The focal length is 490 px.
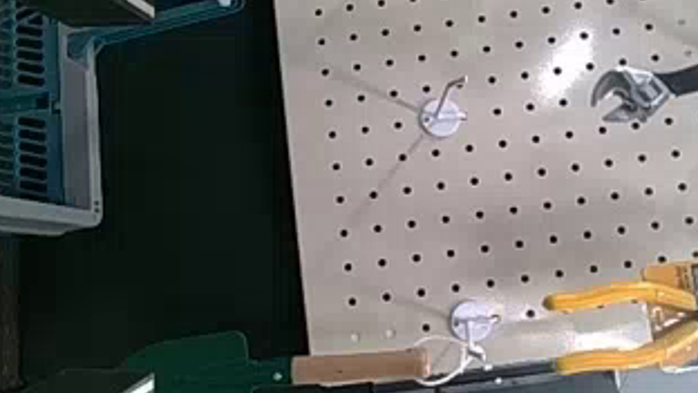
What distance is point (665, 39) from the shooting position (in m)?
0.402

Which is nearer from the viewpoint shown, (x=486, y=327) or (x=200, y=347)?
(x=200, y=347)

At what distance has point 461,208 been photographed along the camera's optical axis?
405 millimetres

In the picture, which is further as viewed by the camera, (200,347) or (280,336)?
(280,336)

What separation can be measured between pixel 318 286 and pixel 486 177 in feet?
0.558

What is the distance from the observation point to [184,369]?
0.327 metres

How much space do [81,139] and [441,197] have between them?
269 mm

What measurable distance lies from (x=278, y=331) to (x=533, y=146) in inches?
10.71

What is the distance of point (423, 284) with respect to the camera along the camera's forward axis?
15.75 inches

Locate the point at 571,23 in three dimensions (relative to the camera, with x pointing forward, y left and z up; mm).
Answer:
(414, -198, 155)

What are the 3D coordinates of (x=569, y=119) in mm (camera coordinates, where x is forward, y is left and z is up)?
(404, -190, 67)

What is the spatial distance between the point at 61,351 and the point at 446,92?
0.402 m

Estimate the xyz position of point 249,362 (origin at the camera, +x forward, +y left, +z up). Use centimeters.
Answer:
(32.3, 6.5, -11.0)

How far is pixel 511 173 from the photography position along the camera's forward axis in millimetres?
404

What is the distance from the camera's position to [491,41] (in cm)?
42.1

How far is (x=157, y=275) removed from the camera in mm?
442

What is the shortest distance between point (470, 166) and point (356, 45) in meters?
0.149

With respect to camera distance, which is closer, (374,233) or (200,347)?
(200,347)

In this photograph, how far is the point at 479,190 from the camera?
0.405 meters

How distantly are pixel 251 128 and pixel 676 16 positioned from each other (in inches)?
15.49

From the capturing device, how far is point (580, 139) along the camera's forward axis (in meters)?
0.400
